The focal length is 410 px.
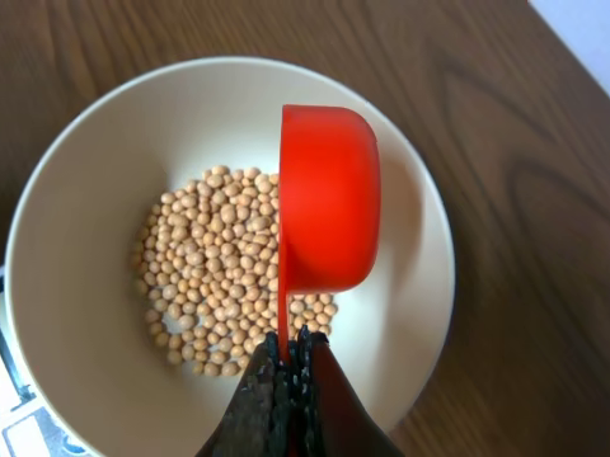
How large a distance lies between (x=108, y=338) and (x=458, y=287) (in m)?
0.209

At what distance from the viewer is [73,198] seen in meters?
0.165

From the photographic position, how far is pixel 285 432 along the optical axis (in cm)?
6.3

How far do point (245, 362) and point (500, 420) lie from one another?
0.165 m

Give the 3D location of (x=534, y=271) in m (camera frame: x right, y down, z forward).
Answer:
(0.152, 0.028, 0.284)

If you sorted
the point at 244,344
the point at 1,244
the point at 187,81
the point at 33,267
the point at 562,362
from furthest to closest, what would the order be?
the point at 562,362 > the point at 1,244 > the point at 244,344 > the point at 187,81 > the point at 33,267

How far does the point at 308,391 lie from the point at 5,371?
21.3 cm

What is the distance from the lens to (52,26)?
278mm

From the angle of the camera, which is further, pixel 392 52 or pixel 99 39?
pixel 392 52

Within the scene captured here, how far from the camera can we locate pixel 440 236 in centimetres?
16.6

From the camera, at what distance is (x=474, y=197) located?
29.1 centimetres

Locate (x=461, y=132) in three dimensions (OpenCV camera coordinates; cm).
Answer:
(11.2, -6.9, 30.2)

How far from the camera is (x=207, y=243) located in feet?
0.679

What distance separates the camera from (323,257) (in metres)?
0.108

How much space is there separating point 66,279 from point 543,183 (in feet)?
1.001

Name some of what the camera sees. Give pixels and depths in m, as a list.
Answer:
- beans [214,268]: 0.205 m
- red scoop [328,196]: 0.105 m

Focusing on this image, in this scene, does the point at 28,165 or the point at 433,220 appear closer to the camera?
the point at 433,220

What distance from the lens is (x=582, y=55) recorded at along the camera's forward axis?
33.1cm
